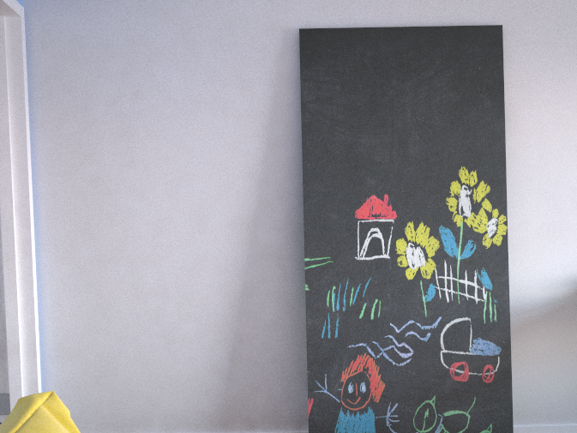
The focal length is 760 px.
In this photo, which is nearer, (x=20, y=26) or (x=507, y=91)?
(x=20, y=26)

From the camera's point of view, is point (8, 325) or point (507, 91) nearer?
point (8, 325)

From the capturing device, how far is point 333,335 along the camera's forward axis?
11.6 feet

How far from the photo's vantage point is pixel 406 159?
143 inches

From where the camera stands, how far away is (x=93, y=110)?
362cm

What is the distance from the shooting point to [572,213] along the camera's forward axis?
377 cm

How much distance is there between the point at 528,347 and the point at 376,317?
82 centimetres

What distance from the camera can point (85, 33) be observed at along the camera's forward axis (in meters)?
3.61

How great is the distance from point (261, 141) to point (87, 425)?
63.9 inches

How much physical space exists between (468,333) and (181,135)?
1.64 meters

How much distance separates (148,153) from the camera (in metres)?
3.63

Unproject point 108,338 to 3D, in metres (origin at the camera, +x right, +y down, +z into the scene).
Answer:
(-0.88, 0.59, 3.62)

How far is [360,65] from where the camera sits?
144 inches

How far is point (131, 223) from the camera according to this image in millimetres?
3629

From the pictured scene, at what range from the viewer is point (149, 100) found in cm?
363

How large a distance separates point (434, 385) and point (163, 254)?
4.67 feet

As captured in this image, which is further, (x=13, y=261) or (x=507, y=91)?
(x=507, y=91)

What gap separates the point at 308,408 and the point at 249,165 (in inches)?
46.7

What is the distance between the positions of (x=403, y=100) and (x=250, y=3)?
0.85 m

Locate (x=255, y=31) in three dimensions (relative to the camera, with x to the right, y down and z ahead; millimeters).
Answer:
(-156, -870, 3665)

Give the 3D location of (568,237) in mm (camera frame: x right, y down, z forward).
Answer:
(1361, 104, 3769)
